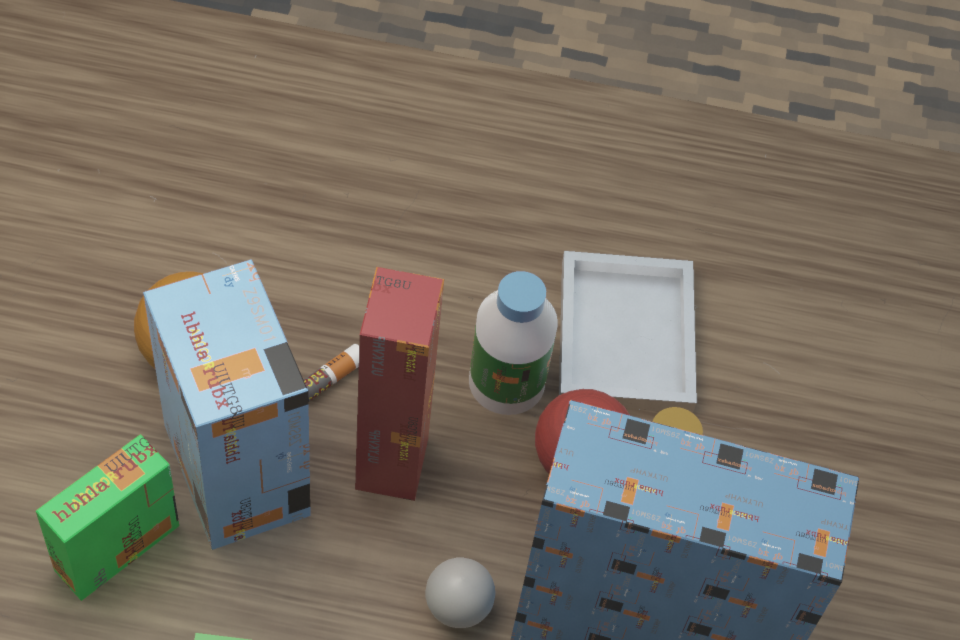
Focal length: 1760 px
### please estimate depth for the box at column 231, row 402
Approximately 980 mm

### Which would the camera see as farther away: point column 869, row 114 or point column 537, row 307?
Point column 869, row 114

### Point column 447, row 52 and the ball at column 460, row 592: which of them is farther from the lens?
Point column 447, row 52

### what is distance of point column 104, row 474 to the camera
Approximately 1035 mm

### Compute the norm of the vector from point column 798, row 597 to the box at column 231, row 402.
Approximately 327 mm

